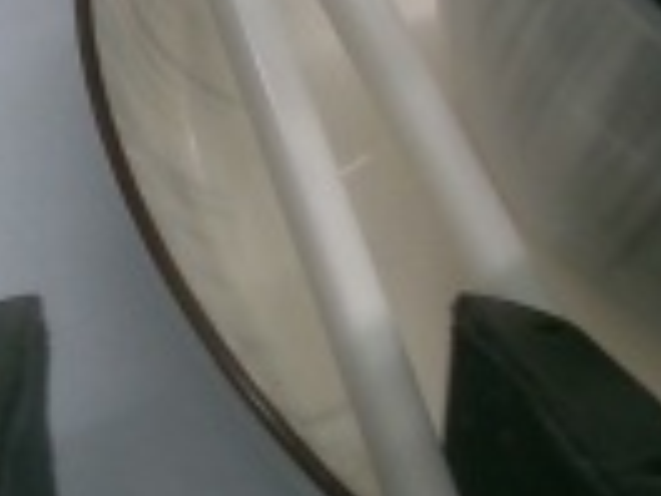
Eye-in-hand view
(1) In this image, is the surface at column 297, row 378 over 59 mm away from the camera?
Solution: Yep.
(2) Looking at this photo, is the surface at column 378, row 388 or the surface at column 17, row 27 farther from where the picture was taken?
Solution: surface at column 17, row 27
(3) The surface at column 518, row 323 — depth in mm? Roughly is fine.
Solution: 92
